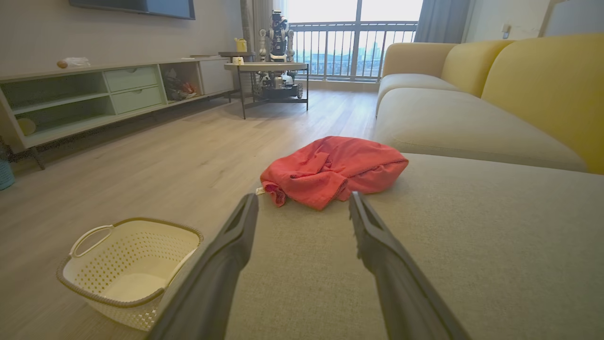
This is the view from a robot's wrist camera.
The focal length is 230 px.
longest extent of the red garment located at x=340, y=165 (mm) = 217
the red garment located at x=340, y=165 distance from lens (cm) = 37.8
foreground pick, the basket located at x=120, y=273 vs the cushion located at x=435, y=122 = basket
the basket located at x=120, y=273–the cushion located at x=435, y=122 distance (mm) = 1089
